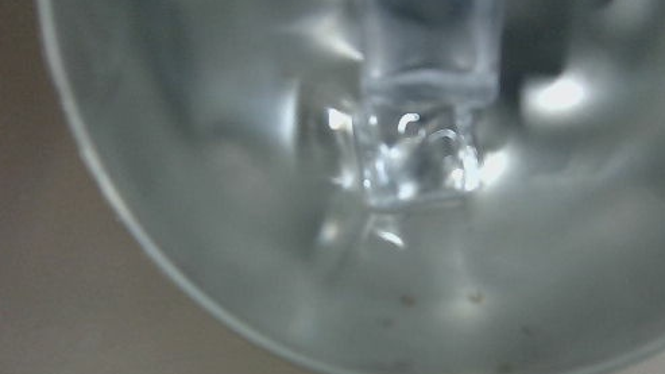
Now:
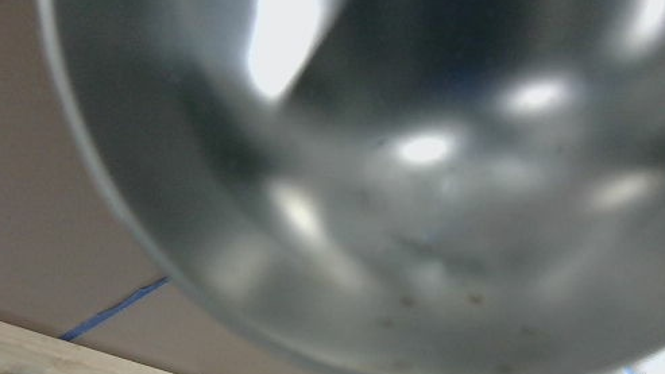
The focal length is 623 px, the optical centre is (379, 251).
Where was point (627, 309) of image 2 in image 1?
moved
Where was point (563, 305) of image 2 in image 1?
moved
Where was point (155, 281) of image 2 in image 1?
out of view
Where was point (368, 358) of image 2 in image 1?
moved
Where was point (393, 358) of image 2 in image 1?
moved
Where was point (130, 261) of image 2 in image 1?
out of view
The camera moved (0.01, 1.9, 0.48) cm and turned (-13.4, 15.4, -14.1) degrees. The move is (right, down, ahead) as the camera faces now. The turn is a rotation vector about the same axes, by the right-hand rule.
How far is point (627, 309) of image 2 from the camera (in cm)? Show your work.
Same point in image 1: it moved, so can't triangulate
Estimated depth: about 10.8 cm
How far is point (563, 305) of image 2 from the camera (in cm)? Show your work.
Same point in image 1: it moved, so can't triangulate
Estimated depth: about 10.9 cm
